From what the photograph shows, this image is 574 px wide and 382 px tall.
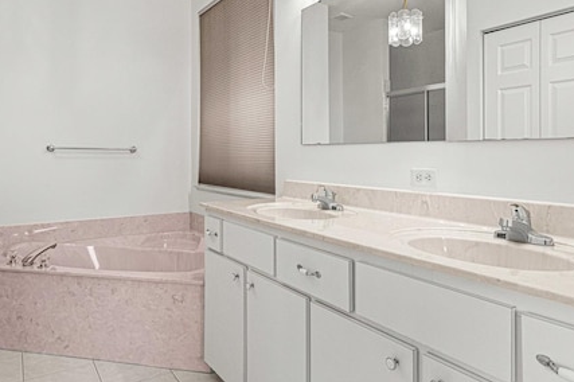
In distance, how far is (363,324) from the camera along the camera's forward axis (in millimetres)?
1268

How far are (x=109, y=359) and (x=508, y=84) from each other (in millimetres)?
2300

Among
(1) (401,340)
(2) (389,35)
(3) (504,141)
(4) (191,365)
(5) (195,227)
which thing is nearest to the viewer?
(1) (401,340)

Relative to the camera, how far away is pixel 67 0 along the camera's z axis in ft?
9.62

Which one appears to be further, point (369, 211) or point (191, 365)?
point (191, 365)

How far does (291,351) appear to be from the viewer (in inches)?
61.9

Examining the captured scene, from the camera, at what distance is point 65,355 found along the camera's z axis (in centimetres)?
245

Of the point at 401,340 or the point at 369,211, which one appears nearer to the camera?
the point at 401,340

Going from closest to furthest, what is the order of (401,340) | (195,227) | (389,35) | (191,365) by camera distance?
1. (401,340)
2. (389,35)
3. (191,365)
4. (195,227)

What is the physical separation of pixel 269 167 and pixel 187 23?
5.35 feet

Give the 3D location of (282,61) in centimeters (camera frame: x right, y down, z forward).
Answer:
(-2, -72, 240)

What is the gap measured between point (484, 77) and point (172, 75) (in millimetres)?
2547

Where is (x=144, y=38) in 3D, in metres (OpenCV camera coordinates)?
(-1.09, -1.17, 3.26)

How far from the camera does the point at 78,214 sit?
311cm

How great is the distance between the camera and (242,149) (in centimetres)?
286

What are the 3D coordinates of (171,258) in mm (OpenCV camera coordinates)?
(-796, 459, 3058)

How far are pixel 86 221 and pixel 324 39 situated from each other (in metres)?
2.12

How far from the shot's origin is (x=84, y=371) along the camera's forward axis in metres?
2.30

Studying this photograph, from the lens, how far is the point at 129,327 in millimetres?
2391

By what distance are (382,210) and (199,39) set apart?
2.23 meters

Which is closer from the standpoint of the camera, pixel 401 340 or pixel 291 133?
pixel 401 340

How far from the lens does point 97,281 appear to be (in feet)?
7.89

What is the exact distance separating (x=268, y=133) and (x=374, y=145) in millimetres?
862
